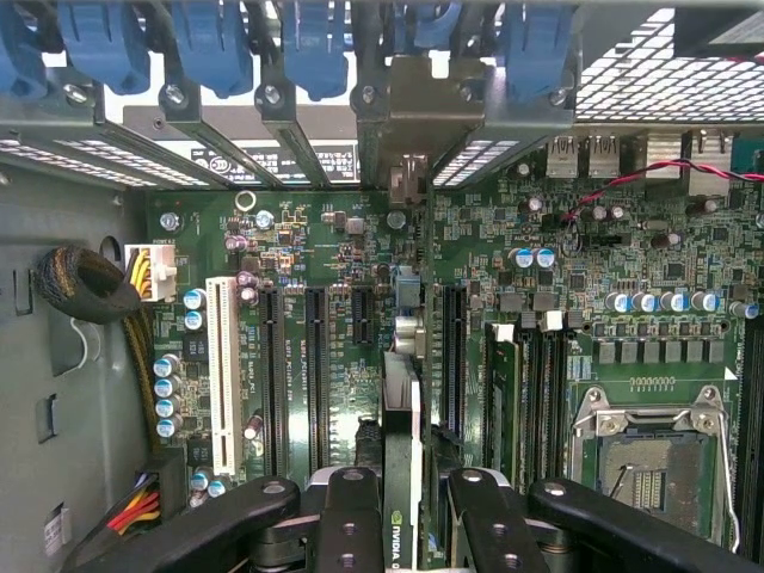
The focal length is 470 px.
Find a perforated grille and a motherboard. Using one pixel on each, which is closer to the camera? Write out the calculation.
Perforated grille: at (638, 82), depth ≈ 13.4 cm
Motherboard: at (574, 346), depth ≈ 21.8 cm
Comparison: 13.4 < 21.8
Closer: perforated grille
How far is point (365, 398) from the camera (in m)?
0.22
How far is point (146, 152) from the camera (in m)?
0.13
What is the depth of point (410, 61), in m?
0.10
